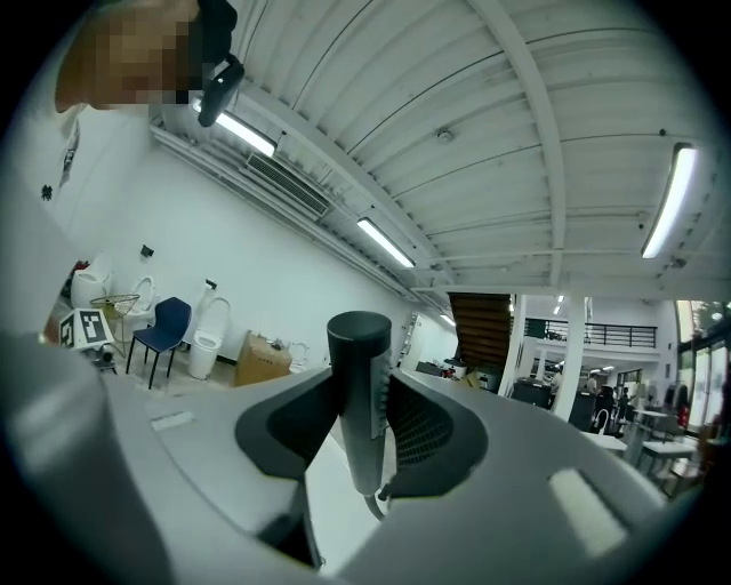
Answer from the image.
Distance (the spot at (258, 183), the spot at (222, 240)) (feet): 3.4
depth reading for the spot at (258, 183) (feet): 6.6
distance between the spot at (342, 283) and the spot at (435, 295) (feet): 7.9
real distance the spot at (213, 270) to the spot at (259, 306) (feet): 3.0
